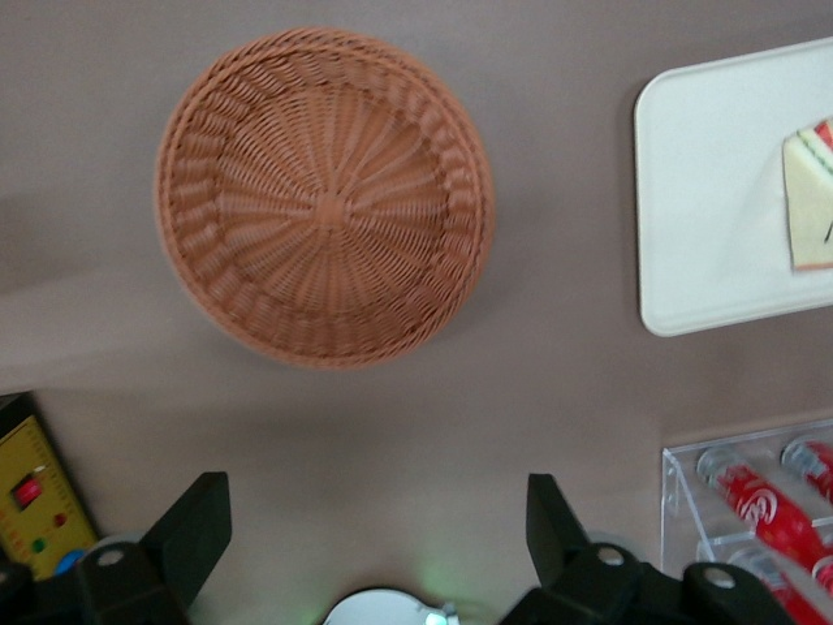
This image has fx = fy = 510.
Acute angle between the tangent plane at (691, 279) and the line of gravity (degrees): 90
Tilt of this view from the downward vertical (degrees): 21
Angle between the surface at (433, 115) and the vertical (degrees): 26
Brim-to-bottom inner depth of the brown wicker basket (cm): 4.6
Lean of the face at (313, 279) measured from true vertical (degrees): 89
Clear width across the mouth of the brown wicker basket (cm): 27.3
